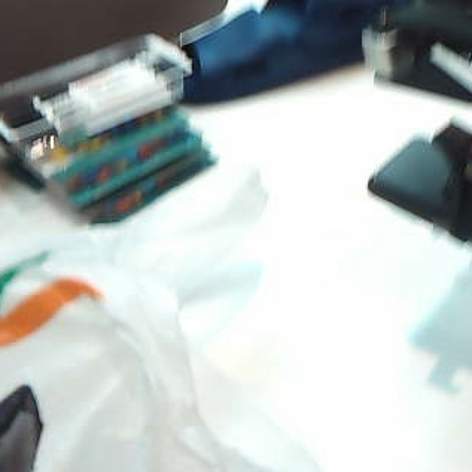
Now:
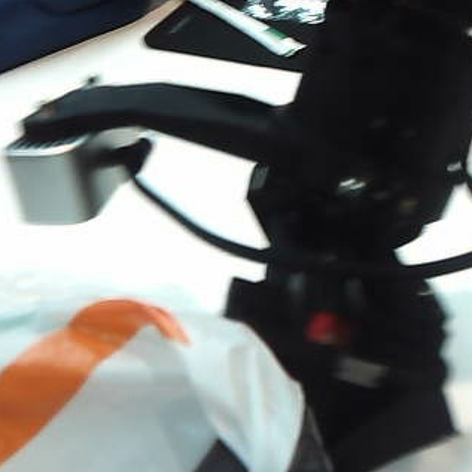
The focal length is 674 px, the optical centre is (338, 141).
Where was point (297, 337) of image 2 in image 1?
moved
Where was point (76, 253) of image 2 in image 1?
[301, 229]
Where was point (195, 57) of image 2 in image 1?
[412, 95]
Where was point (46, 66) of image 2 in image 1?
[299, 92]
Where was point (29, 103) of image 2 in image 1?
[283, 119]
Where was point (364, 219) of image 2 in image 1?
moved
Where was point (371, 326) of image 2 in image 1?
moved
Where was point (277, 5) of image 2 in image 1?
out of view
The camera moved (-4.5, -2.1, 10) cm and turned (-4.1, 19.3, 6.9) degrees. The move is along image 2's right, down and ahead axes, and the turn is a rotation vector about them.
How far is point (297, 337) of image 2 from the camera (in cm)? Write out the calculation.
In image 1: it moved, so can't triangulate
Depth ≈ 15.8 cm
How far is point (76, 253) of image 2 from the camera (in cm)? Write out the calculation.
In image 1: (301, 229)
Lens distortion: small
With the camera's turn undone = (301, 229) rotated by (4.1, -19.3, -6.9) degrees = (70, 203)
Shift in y = 203 - 253 = -50 px
Pixels from centre = 203 - 141 = 62 px
Depth = (focal length × move down - pixels from centre × move ahead) / shift = (674 × (-2.1) - 62 × 10) / (-50) = (-1415.4 - 620) / (-50) = -2035.4 / (-50) = 40.7 cm
